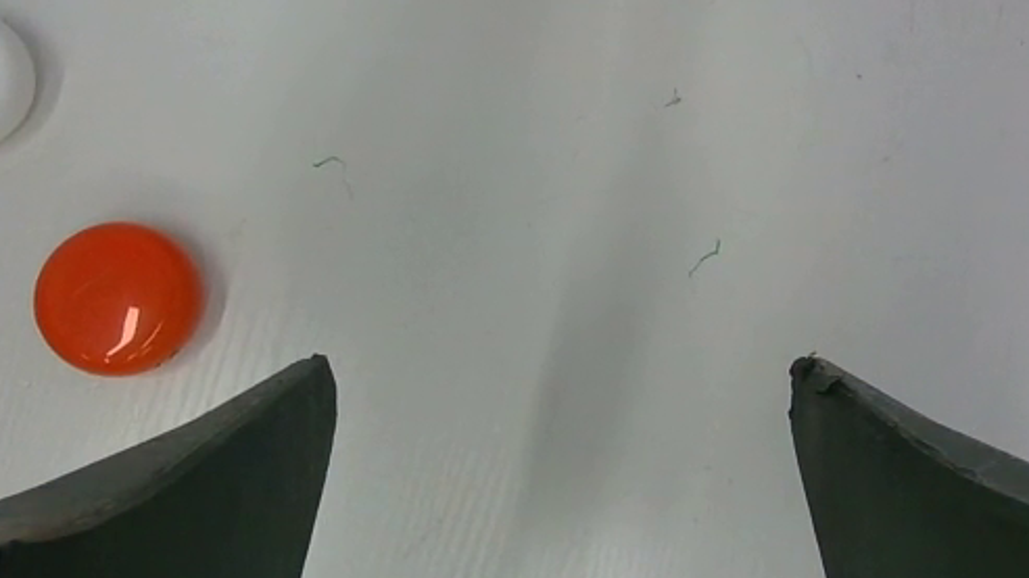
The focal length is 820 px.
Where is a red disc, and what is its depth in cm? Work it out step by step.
Position in the image: (120, 295)
Opposite edges: (34, 299), (203, 299)
Apparent span = 203 − 34 = 169 px
Actual span ≈ 4.9 cm
Distance = focal length × actual span ÷ apparent span = 820 × 4.9 ÷ 169 = 23.8 cm
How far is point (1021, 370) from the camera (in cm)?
29.0
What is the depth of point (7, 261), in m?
0.266
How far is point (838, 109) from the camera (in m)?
0.299
